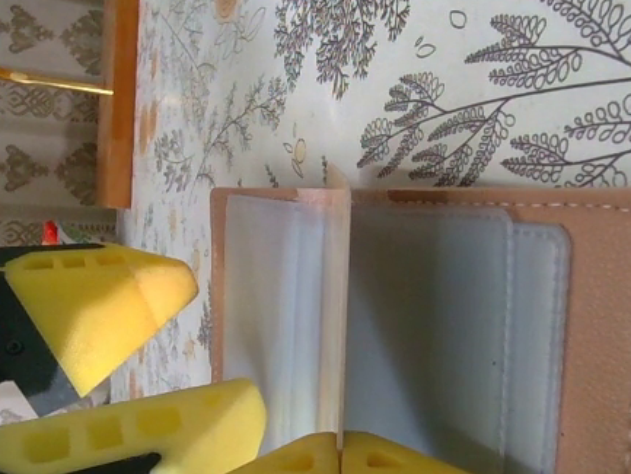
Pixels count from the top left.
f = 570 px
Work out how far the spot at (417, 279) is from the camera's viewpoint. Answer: 10.6 cm
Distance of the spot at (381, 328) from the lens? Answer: 11.8 cm
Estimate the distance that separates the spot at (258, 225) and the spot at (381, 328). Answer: 7.2 cm
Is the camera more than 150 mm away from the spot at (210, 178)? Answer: Yep
